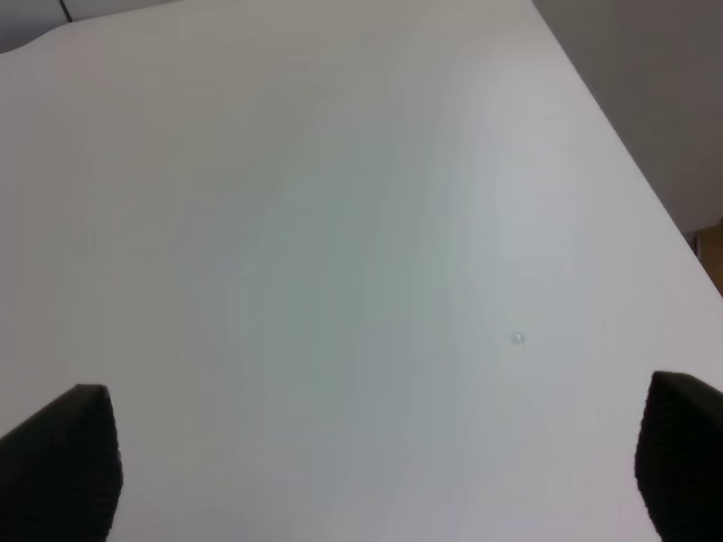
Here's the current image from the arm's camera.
Operator: Depth reading at point (269, 20)?
Robot: approx. 621 mm
Operator: Depth-wise, point (645, 25) or point (69, 86): which comes first?
Robot: point (69, 86)
Operator: Tell me the distance between the camera and point (679, 463).
Robot: approx. 109 mm
Operator: Which is nearer to us in this shot, point (707, 426) or point (511, 325)?
Robot: point (707, 426)
Operator: Looking at this photo, what's the depth of point (253, 431)?
Robot: approx. 375 mm
Operator: What is the distance between point (645, 25) and point (707, 426), measured point to point?
Robot: approx. 781 mm
